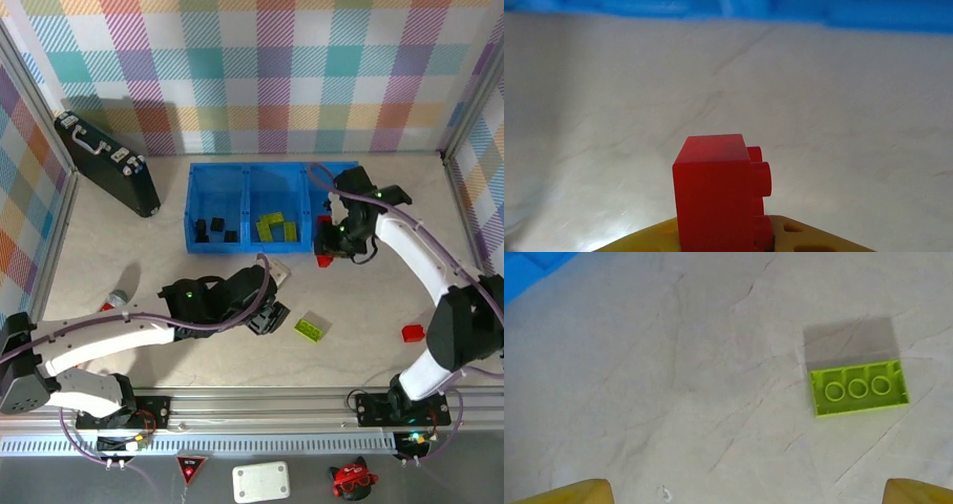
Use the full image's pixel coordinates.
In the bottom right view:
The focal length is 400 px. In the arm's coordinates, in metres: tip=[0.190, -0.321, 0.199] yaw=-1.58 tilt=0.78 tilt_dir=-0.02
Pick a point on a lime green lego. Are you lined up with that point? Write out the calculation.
Lime green lego: at (859, 390)
Where the gripper would land if it went straight down: (743, 492)
Error right in the picture: about 0.079 m
Error up in the picture: about 0.066 m
Picture right, in the arm's axes = (cos(yaw), sin(yaw)) = (cos(-1.58), sin(-1.58)) = (-0.009, -1.000)
Picture up, in the arm's axes = (-sin(yaw), cos(yaw)) = (1.000, -0.009)
Move = error right * picture right + error up * picture up = 0.079 * (-0.009, -1.000) + 0.066 * (1.000, -0.009) = (0.065, -0.080) m
New position = tip + move = (0.190, -0.321) + (0.065, -0.080) = (0.255, -0.401) m
Length of the move = sqrt(0.065^2 + (-0.080)^2) = 0.103 m
Lined up (within 0.02 m)? 0.103 >= 0.02, so no
